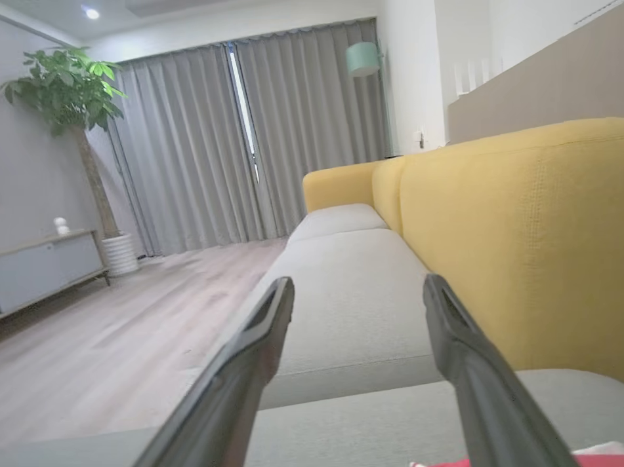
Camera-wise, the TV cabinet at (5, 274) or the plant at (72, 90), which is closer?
the TV cabinet

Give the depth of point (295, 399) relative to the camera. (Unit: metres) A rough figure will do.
0.53 metres

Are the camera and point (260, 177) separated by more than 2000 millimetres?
yes

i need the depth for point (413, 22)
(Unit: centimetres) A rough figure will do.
198 centimetres

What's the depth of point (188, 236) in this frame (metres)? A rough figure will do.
3.89 metres

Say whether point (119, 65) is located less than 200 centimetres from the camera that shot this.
no

